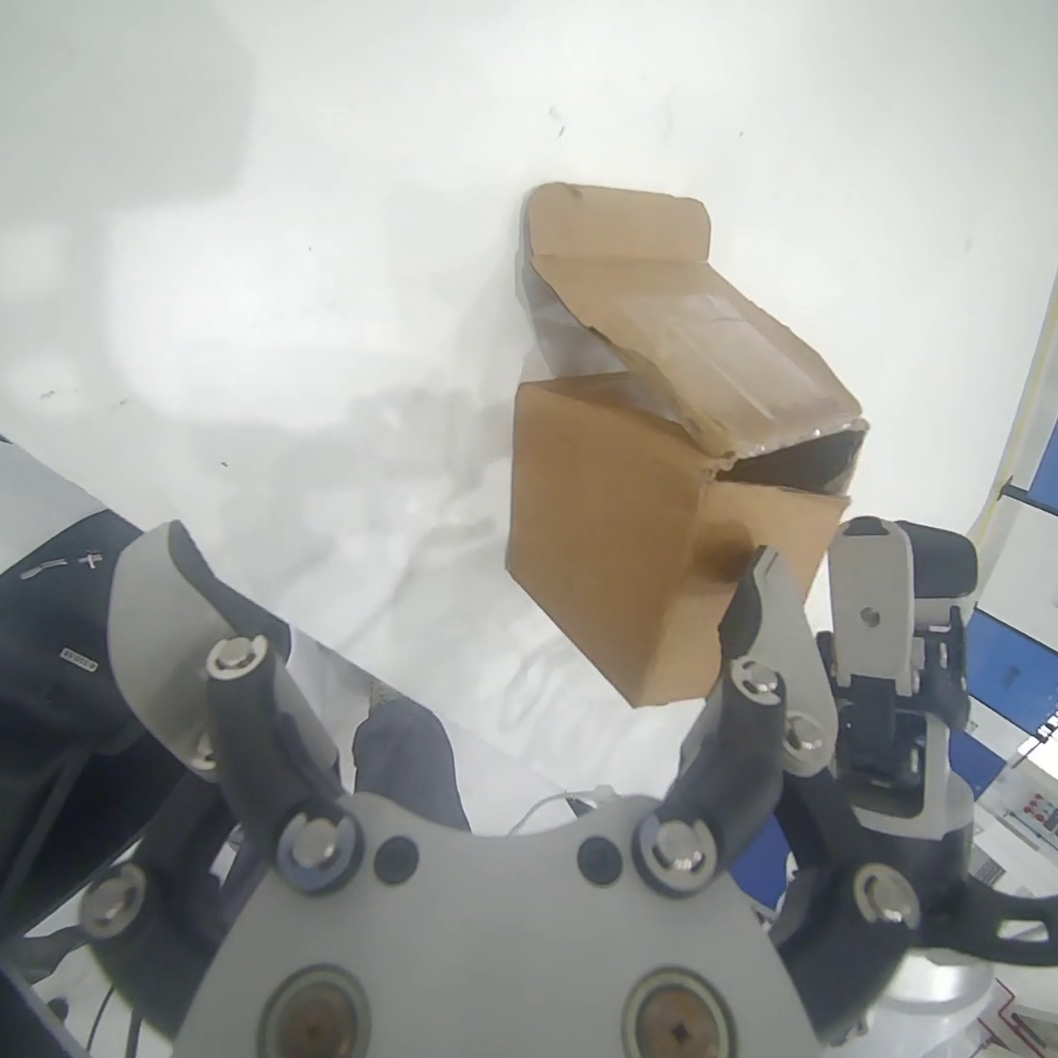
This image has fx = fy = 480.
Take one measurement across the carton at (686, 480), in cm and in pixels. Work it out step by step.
Physical size ≈ 16.9 cm
Opposite edges: (674, 700), (703, 206)
Size in the image = √((703 − 674)² + (700 − 206)²) = 495 px
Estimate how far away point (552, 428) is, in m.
0.155
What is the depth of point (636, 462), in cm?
12.8
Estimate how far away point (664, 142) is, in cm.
14.7
